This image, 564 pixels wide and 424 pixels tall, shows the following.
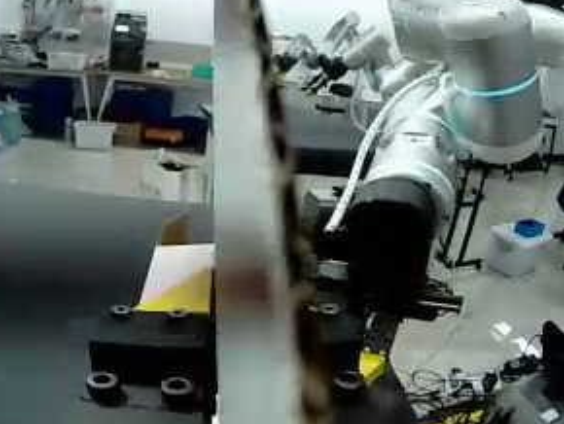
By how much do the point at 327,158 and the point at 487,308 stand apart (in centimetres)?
129.2

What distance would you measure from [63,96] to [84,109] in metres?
0.29

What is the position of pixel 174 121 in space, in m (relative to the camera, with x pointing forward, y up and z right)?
(4.285, 0.973, -1.173)

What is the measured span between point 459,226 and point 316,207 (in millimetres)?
1337

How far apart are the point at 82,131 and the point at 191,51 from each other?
1.65m

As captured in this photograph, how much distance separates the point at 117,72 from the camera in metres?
3.80

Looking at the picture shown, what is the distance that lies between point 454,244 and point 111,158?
294.2 cm

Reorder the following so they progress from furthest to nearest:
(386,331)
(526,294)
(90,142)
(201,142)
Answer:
(201,142), (90,142), (526,294), (386,331)

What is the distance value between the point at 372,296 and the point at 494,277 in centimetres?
233.5

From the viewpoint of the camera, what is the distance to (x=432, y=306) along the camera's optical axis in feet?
1.01

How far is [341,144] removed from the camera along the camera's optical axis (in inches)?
56.18

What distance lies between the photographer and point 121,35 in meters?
3.77

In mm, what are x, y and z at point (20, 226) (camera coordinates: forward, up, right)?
(485, -36, -354)

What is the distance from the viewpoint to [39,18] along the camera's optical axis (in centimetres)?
383.7

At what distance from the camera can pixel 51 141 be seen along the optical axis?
3.70m

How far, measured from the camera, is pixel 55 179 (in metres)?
2.76

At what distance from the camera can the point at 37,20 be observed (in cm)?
383.6

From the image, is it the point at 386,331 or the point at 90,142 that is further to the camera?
the point at 90,142

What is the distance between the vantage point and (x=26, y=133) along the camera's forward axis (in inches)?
147.91

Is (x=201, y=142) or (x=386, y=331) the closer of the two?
(x=386, y=331)

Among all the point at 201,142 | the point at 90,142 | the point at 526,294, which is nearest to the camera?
the point at 526,294

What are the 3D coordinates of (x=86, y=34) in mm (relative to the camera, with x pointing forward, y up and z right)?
(4048, 2011, -2264)

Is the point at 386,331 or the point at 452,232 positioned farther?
the point at 452,232
